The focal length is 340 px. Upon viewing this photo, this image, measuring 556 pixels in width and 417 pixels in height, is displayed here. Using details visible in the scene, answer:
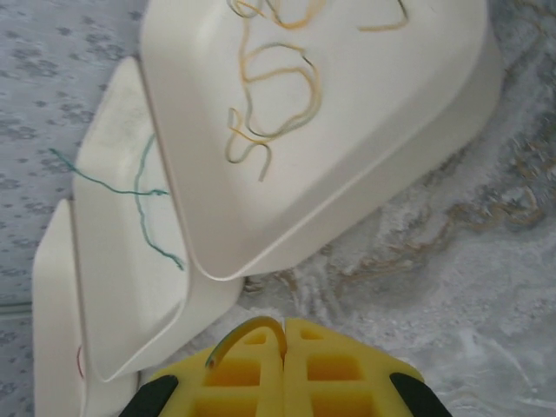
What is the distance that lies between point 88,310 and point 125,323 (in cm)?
5.1

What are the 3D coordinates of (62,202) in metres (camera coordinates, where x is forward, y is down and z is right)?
(0.592, -0.011, -0.382)

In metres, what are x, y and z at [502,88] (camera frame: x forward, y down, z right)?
(0.203, -0.073, 0.135)

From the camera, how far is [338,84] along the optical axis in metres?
0.287

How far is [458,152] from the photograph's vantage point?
0.715 ft

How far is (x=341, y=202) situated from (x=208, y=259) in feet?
0.435

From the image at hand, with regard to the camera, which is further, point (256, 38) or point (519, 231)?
point (256, 38)

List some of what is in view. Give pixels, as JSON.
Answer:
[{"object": "short yellow strand", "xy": [262, 321]}]

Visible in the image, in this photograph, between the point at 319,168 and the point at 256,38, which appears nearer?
the point at 319,168

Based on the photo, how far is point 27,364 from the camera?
779mm

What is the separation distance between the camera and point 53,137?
1.707 ft

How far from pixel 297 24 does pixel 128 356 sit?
437mm

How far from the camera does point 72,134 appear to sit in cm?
52.9

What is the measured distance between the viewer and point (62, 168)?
573 millimetres

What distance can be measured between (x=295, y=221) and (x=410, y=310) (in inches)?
4.72

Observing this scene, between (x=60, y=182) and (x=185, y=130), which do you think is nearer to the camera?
(x=185, y=130)

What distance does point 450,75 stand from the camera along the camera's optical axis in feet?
0.724

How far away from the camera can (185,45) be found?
1.427 ft
